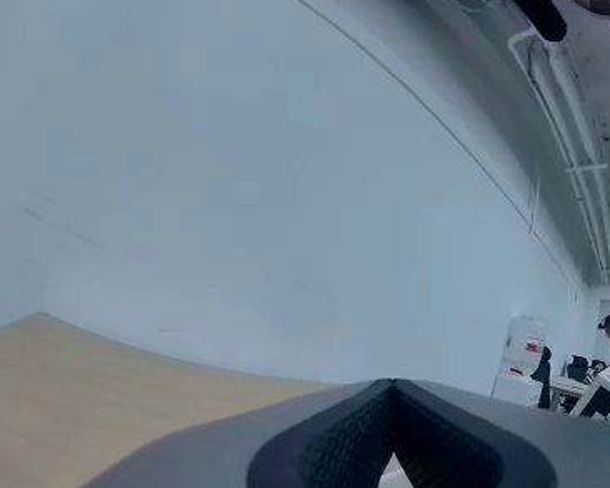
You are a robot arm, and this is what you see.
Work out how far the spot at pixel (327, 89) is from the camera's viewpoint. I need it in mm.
In this image, the depth of the spot at pixel (327, 89) is roughly 958 mm.
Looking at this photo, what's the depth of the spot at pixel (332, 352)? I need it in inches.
The distance between the lens and the spot at pixel (332, 352) is 35.8 in.
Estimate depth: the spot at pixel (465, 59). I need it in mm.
From where the picture was taken, the spot at pixel (465, 59) is about 1384 mm away.
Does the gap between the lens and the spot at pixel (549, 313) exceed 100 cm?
Yes.
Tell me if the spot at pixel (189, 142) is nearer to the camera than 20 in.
No.
